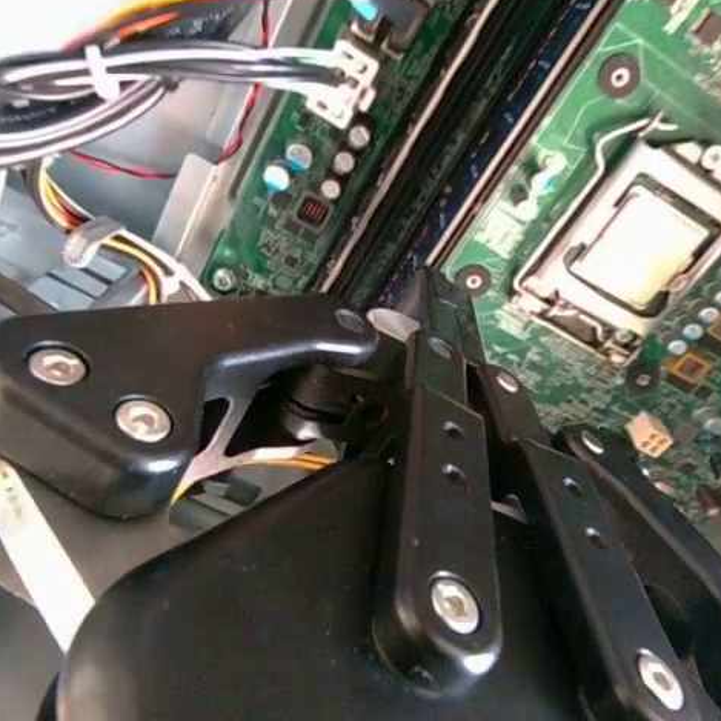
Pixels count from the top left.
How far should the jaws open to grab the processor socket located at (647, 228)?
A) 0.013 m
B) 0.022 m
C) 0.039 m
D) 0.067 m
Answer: D
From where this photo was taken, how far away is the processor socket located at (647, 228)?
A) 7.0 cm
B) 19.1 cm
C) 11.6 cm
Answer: B
